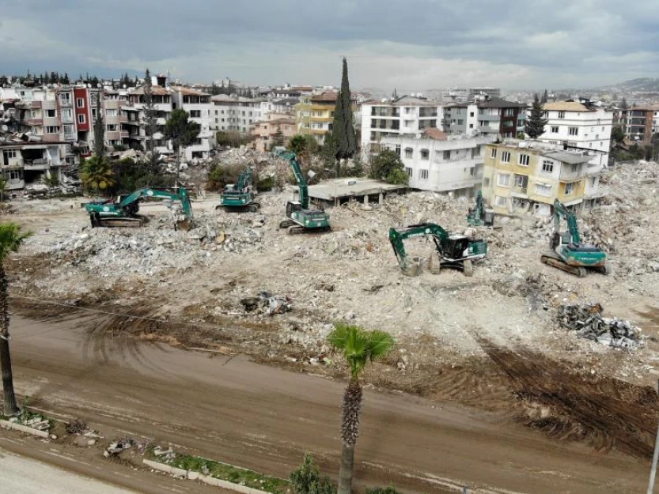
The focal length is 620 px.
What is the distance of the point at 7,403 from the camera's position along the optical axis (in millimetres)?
18003

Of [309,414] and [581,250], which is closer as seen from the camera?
[309,414]

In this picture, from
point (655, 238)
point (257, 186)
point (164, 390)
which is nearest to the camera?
point (164, 390)

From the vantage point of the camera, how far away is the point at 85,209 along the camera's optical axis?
43399 millimetres

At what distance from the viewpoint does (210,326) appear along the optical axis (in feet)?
82.9

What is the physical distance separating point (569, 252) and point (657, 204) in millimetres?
26796

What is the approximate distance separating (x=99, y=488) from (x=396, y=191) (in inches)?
1519

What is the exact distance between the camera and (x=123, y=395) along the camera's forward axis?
19.7m

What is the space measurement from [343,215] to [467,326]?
60.7ft

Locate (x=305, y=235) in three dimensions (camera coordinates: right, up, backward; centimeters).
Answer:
(-140, 71, -3684)

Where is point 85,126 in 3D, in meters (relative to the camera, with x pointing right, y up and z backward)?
(-25.19, 12.40, -64.58)

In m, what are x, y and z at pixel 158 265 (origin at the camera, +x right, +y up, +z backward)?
(-8.77, -0.93, -32.04)

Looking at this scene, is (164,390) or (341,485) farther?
(164,390)

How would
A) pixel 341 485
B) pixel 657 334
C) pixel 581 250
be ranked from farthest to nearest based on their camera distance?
1. pixel 581 250
2. pixel 657 334
3. pixel 341 485

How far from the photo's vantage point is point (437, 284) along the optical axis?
2921cm

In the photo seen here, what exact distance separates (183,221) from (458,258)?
1583 centimetres

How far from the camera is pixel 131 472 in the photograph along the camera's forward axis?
15.7 metres

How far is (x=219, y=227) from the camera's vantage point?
36251 millimetres

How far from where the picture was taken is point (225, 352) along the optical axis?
23.0m

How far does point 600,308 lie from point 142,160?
150ft

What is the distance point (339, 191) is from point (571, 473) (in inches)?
1270

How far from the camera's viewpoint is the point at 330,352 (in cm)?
2260

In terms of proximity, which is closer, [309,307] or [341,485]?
[341,485]
